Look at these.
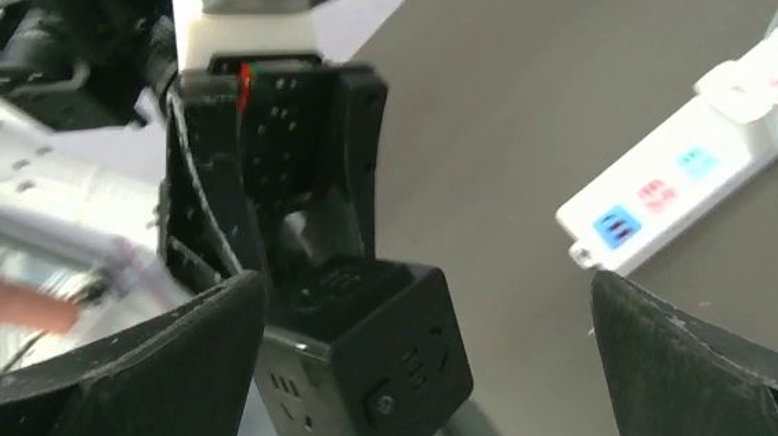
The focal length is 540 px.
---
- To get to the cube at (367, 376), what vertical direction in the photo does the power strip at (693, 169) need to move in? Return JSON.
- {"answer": "down"}
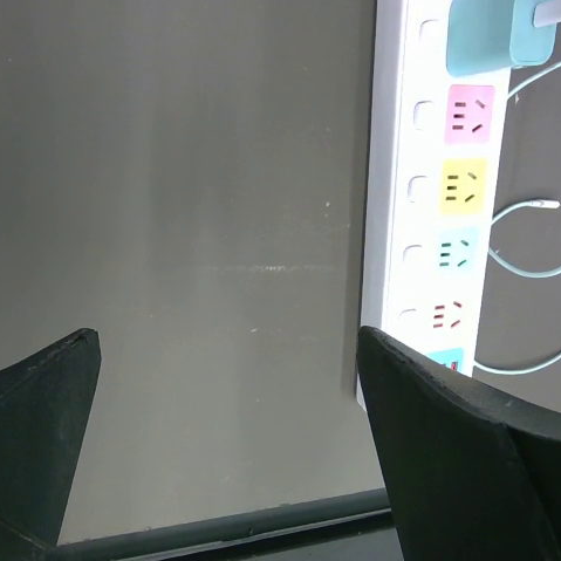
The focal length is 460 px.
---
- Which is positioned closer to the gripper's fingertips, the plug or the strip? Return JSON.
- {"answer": "strip"}
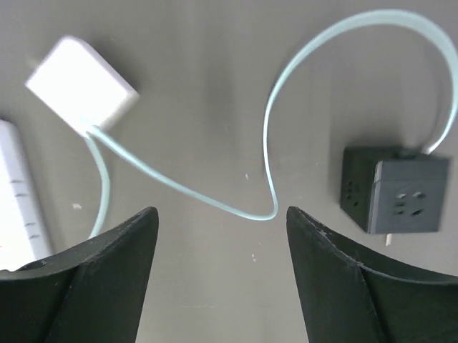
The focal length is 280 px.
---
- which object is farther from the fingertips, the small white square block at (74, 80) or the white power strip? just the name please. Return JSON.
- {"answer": "white power strip"}
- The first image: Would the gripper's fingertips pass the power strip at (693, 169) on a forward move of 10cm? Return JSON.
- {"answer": false}
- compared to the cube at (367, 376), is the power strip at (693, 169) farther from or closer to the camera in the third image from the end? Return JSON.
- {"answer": "farther"}
